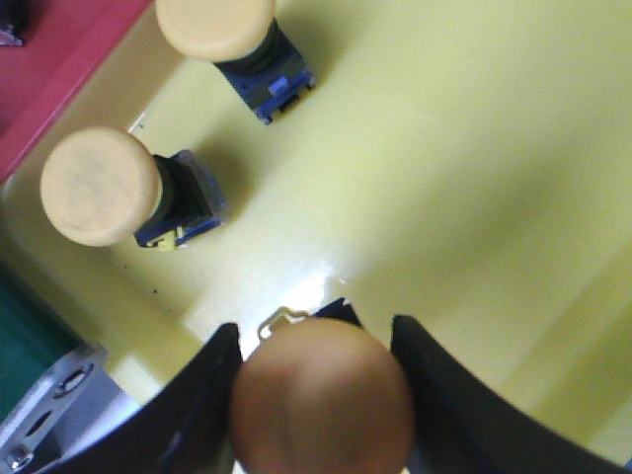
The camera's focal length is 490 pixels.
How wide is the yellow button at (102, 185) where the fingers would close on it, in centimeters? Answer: Approx. 3.8 centimeters
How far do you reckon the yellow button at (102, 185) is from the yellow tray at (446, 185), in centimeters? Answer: Approx. 13.6 centimeters
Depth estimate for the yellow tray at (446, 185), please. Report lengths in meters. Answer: Approx. 0.209 meters
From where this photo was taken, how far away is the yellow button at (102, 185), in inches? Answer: Approx. 6.1 inches
